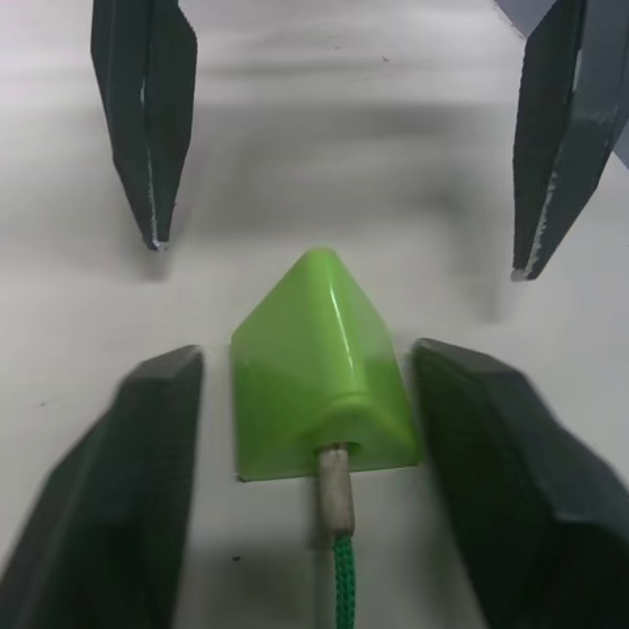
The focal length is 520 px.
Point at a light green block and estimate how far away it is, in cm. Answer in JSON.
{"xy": [317, 383], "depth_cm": 7.8}
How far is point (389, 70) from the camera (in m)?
0.165
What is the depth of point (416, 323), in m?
0.108
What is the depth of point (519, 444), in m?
0.064
